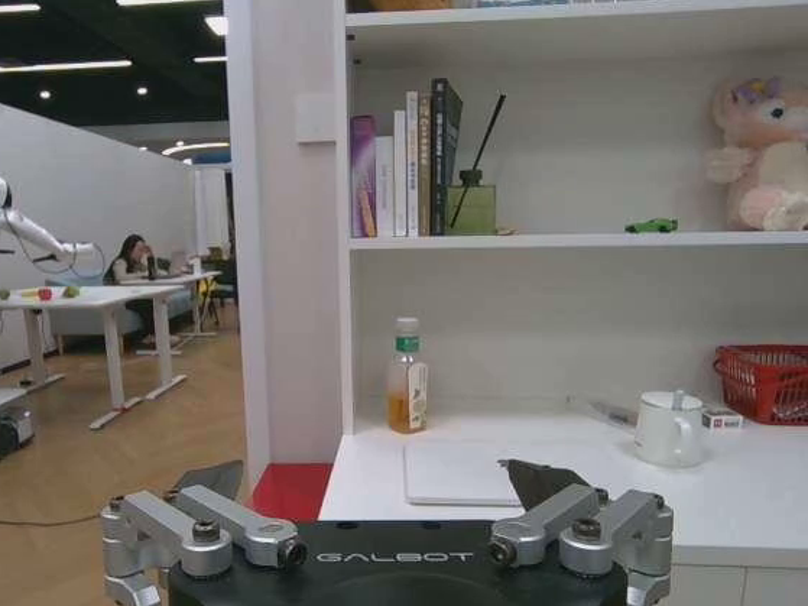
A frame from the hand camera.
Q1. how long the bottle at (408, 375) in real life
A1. The real-world length of the bottle at (408, 375) comes to approximately 20.2 cm.

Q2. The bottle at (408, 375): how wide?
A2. To grasp the bottle at (408, 375), the gripper must open about 6.8 cm.

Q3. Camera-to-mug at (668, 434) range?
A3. The camera depth at the mug at (668, 434) is 83.6 cm.

